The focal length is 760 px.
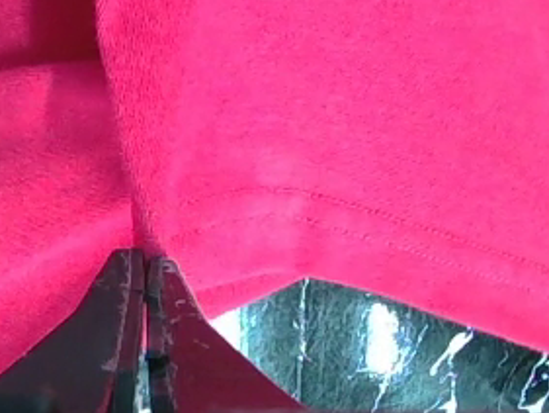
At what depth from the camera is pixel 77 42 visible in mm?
155

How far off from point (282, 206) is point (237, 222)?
1.3cm

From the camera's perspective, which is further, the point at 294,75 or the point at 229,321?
the point at 229,321

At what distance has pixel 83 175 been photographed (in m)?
0.171

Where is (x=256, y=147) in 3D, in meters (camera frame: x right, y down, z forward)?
(-0.004, -0.014, 0.177)

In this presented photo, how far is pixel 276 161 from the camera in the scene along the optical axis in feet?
0.597

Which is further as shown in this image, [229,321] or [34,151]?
[229,321]

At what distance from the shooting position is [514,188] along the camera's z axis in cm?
20.5

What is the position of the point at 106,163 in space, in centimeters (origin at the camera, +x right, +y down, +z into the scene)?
(-3.9, -1.0, 17.3)

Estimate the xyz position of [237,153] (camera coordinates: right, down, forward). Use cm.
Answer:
(-0.9, -1.2, 17.5)

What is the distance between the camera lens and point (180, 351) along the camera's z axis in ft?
0.312

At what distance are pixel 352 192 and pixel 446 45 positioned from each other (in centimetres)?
4.2

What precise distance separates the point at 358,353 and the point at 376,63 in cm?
12.5

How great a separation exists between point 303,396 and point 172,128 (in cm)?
14.2

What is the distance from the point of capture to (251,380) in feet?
0.289

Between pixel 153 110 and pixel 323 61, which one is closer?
pixel 153 110

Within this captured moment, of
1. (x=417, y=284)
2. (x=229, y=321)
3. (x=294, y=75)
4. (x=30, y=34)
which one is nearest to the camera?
(x=30, y=34)

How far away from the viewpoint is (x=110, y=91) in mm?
149

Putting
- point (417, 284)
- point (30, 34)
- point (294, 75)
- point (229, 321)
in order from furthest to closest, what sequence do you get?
point (229, 321) > point (417, 284) > point (294, 75) > point (30, 34)

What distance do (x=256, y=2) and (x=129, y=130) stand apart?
41 mm

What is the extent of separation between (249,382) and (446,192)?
0.126 metres

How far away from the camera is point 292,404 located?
0.087 meters

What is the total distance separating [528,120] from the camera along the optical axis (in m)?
0.202
